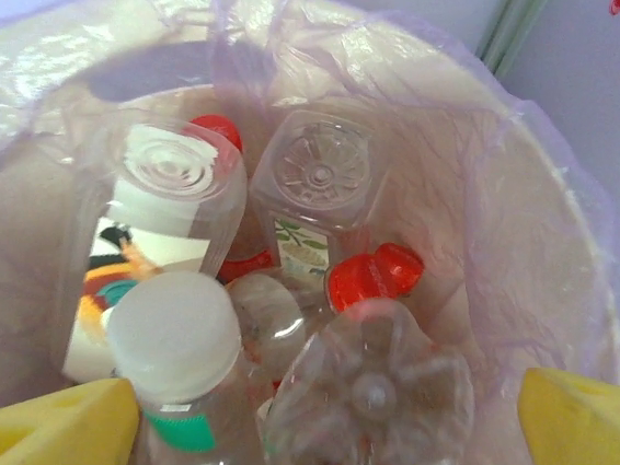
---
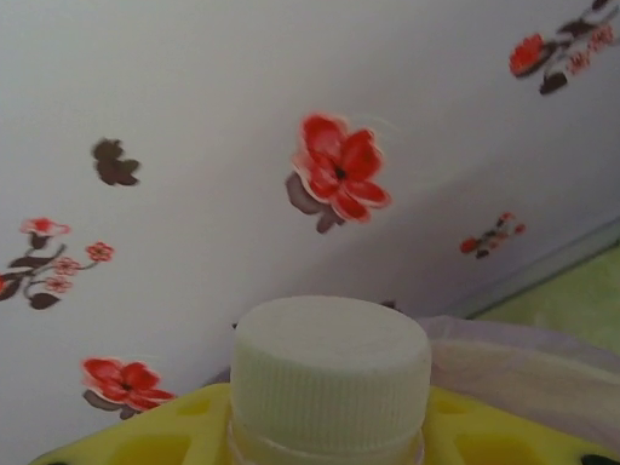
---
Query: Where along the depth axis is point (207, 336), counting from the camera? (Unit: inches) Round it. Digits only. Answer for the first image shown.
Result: 5
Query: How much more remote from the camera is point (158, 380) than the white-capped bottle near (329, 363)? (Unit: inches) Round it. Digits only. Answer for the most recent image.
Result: 18
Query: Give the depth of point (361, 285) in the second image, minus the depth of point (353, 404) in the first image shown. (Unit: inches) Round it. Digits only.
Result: 15
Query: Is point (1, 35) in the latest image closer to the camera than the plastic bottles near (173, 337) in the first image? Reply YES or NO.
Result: NO
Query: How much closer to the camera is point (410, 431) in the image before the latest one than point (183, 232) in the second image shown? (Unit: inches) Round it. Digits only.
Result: 12
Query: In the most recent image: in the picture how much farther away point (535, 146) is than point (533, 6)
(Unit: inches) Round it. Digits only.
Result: 3
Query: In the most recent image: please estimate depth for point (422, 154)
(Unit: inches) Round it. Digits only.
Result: 16
